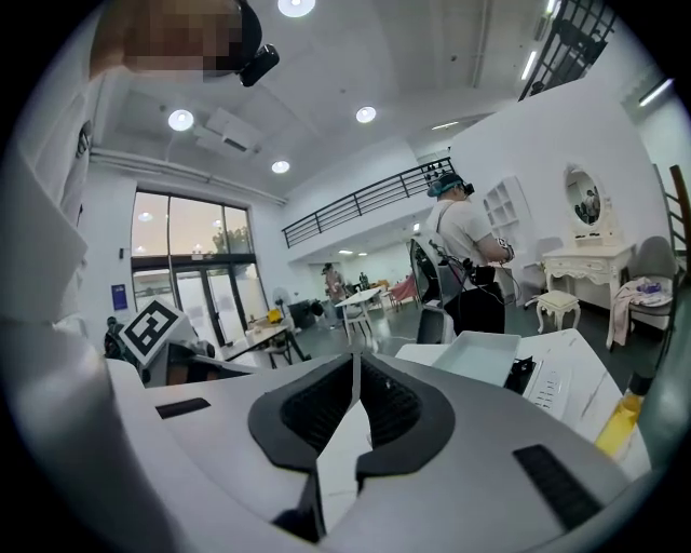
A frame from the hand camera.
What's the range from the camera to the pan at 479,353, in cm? 31.8
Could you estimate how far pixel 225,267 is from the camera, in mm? 3575
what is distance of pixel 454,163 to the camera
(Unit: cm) 328.7
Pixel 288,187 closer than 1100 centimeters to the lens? Yes
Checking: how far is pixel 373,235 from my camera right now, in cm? 485.3
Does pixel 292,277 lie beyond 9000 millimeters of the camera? No
